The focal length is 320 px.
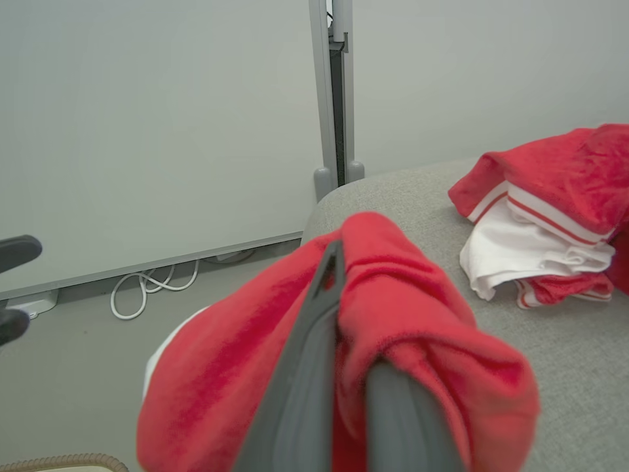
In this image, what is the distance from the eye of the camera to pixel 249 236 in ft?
2.638

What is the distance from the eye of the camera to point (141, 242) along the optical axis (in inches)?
29.92

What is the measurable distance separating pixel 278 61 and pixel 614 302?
613mm

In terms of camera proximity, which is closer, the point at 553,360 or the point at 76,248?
the point at 553,360

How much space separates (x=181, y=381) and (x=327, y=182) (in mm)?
679

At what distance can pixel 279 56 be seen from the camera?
0.596m

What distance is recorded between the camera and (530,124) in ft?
2.533

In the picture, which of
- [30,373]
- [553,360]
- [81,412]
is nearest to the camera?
[553,360]

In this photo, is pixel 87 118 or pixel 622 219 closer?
pixel 622 219

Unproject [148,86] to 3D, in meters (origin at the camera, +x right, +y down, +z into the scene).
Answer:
(-0.290, -0.261, 0.590)

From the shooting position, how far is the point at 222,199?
736mm

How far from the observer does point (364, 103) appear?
672mm

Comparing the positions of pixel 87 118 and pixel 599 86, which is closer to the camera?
pixel 87 118

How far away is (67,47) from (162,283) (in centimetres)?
51.4

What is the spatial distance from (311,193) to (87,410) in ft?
1.938

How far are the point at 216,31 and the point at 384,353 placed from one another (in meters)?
0.646

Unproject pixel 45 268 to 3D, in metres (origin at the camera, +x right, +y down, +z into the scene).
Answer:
(-0.583, 0.071, 0.750)

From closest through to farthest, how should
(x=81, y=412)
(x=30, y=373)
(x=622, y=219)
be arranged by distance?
(x=622, y=219) → (x=81, y=412) → (x=30, y=373)

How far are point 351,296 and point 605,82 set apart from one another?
3.579 ft

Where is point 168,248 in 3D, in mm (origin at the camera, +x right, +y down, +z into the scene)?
(-333, 28, 778)

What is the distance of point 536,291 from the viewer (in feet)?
0.639

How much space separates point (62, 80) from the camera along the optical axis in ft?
1.843

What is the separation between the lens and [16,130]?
59.1cm
